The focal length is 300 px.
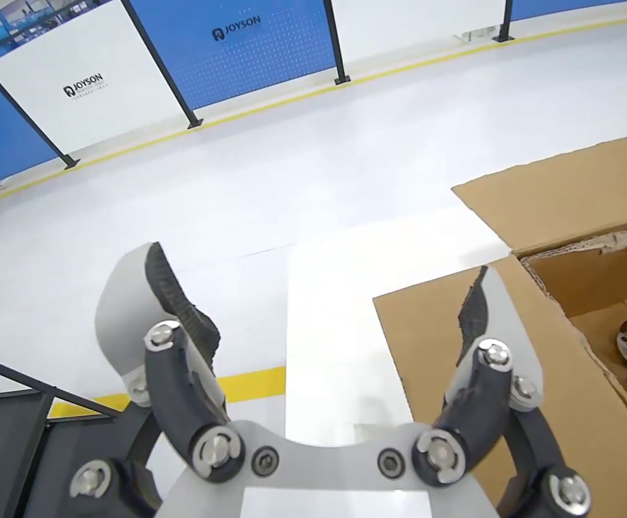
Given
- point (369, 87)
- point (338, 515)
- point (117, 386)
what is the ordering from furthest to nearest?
1. point (369, 87)
2. point (117, 386)
3. point (338, 515)

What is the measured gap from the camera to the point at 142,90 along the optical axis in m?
2.574

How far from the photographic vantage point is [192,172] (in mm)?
2190

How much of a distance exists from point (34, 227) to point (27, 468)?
2235mm

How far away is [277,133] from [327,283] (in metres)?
2.073

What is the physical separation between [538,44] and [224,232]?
115.67 inches

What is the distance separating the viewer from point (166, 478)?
972 mm

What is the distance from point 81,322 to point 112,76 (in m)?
2.177

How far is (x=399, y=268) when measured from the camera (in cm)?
46.5

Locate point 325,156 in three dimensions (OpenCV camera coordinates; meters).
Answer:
(0.075, -0.658, 1.908)

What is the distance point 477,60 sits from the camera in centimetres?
230.0

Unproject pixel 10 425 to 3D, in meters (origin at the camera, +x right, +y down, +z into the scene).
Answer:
(-0.901, 0.494, 0.840)

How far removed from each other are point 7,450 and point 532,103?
288.9 centimetres

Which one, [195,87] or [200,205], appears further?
[195,87]

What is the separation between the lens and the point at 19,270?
1976 mm

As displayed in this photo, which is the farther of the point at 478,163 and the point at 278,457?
the point at 478,163

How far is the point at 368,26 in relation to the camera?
2.334 metres

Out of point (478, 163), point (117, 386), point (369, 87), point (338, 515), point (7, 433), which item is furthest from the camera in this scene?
point (369, 87)

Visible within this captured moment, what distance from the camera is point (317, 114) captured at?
7.617 ft

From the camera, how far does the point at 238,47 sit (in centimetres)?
239.2

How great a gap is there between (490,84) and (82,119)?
3.493 metres

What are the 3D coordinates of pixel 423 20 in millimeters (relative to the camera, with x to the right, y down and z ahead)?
(905, -1965, 2313)

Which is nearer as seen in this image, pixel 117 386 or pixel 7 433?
pixel 7 433
